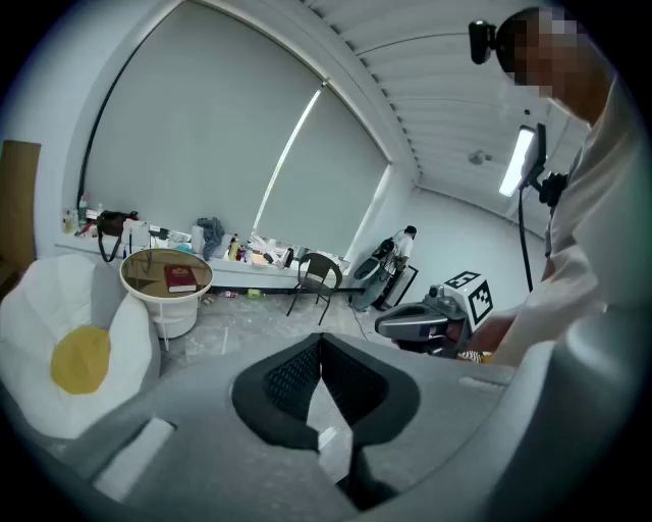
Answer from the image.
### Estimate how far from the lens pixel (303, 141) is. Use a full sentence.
The distance between the lens and pixel (303, 141) is 1.34 m.

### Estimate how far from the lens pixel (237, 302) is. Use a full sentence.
The distance between the lens and pixel (237, 302) is 1.42 m.

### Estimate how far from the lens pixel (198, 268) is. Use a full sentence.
The distance between the lens and pixel (198, 268) is 0.95 m.

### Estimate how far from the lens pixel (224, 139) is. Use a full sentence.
The distance between the lens and pixel (224, 139) is 0.95 m.

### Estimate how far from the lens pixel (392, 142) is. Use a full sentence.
The distance between the lens and pixel (392, 142) is 1.71 m.

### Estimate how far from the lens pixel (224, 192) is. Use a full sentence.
The distance between the lens and pixel (224, 192) is 1.17 m.

